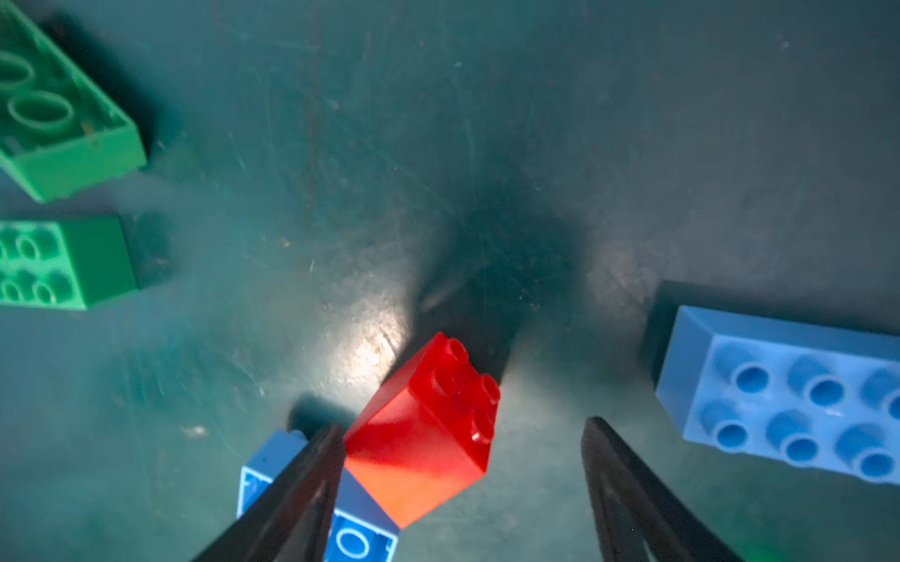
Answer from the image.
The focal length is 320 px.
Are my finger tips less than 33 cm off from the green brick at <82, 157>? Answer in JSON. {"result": true}
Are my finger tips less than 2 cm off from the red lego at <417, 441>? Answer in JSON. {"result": true}
